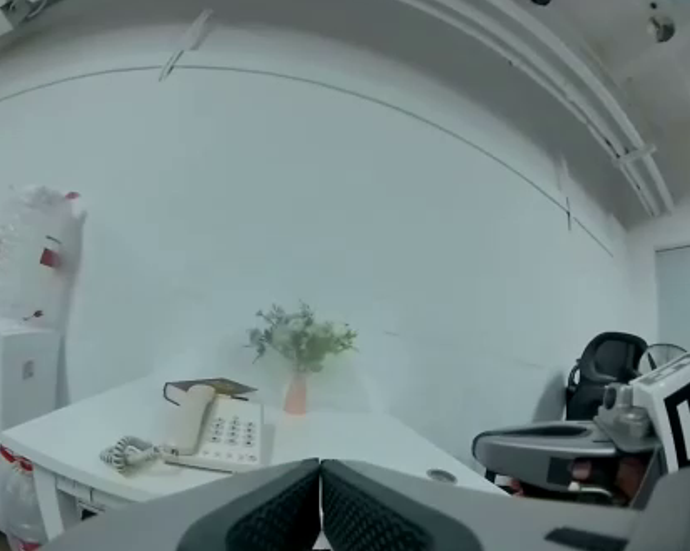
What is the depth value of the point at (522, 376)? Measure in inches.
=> approx. 43.7 inches
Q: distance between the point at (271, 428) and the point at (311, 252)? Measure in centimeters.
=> approx. 62.0 centimeters
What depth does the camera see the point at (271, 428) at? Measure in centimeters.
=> approx. 50.6 centimeters
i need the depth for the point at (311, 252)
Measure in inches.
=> approx. 36.9 inches
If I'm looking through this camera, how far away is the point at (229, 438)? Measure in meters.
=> approx. 0.333 meters
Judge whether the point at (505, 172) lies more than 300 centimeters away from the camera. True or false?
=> false
